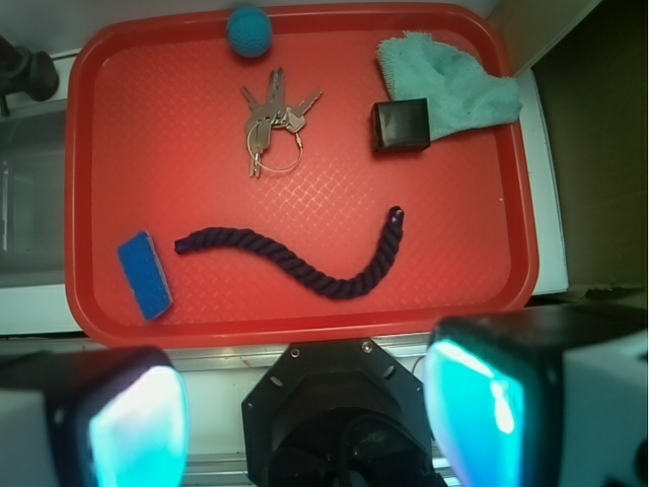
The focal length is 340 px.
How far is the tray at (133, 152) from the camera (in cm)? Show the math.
True size ≈ 40.2 cm
Opposite edges: (65, 191), (523, 157)
Size in pixels = √((523 − 65)² + (191 − 157)²) = 459 px
Depth = focal length × true size ÷ size in pixels = 340 × 40.2 ÷ 459 = 29.8 cm
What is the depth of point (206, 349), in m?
0.280
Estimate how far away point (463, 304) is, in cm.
28.8
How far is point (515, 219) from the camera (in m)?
0.289
